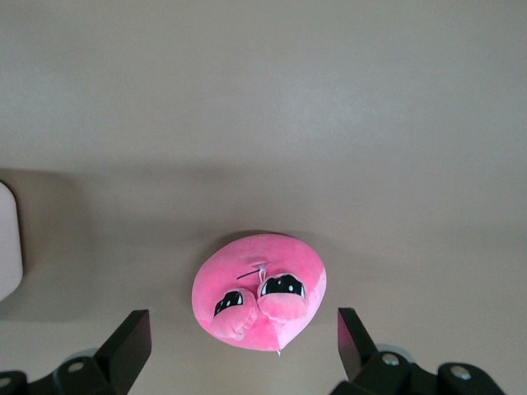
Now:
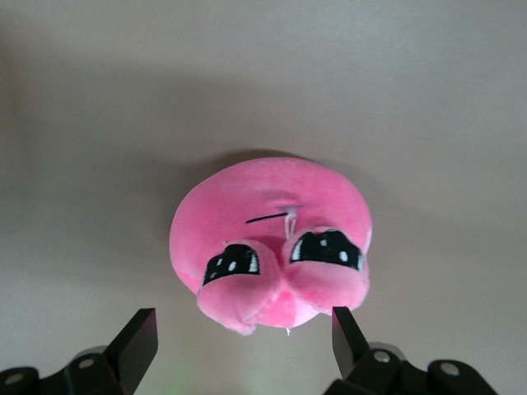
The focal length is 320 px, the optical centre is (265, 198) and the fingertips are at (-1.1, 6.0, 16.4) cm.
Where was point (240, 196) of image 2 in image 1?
[232, 263]
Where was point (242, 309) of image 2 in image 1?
[234, 324]
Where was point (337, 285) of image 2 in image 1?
[287, 305]
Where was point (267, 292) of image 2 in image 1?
[248, 313]
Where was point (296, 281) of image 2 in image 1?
[265, 306]
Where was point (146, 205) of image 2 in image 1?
[173, 280]
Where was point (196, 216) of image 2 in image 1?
[206, 280]
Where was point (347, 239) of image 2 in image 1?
[294, 278]
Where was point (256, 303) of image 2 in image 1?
[242, 320]
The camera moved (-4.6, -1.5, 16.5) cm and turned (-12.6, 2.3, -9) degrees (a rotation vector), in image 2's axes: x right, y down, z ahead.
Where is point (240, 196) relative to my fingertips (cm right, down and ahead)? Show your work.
Same point in image 1: (232, 263)
Lens distortion: small, but the shift is too small to rely on once the turn is undone
Depth ≈ 25.5 cm
Right of the camera = (x − centre x) × depth ÷ focal length = (240 − 265) × 25.5 ÷ 320 = -2.0 cm
Down from the camera = (y − centre y) × depth ÷ focal length = (196 − 198) × 25.5 ÷ 320 = -0.2 cm
From the fingertips = (right, down, depth) − fingertips = (-2.0, -0.2, 25.5) − (-1.1, 6.0, 16.4) = (-0.9, -6.2, 9.1) cm
Between the fingers? no
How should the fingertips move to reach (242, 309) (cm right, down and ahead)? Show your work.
Same point in image 1: (234, 324)
Lens distortion: small
Without the rotation = (234, 324) rotated by (12.6, -2.3, 9) degrees = (210, 242)
Shift in y = 242 − 309 = -67 px
Pixels from centre = 242 − 198 = 44 px
Depth = (focal length × move down − pixels from centre × move ahead) ÷ shift = (320 × (-1.5) − 44 × 16.5) ÷ (-67) = (-480 − 726) ÷ (-67) = -1206 ÷ (-67) = 18.0 cm
Right of the camera = (x − centre x) × depth ÷ focal length = (242 − 265) × 18.0 ÷ 320 = -1.3 cm
Down from the camera = (y − centre y) × depth ÷ focal length = (309 − 198) × 18.0 ÷ 320 = 6.2 cm
From the fingertips = (right, down, depth) − fingertips = (-1.3, 6.2, 18.0) − (-1.1, 6.0, 16.4) = (-0.2, 0.2, 1.6) cm
Between the fingers? no
